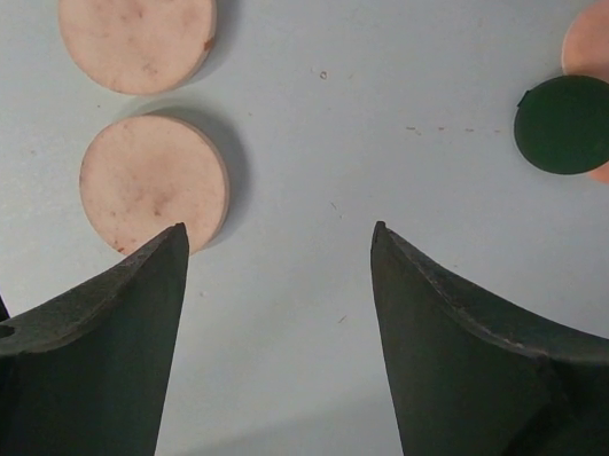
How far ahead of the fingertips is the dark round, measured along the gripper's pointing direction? 101 millimeters
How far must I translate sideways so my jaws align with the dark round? right by 148 millimeters
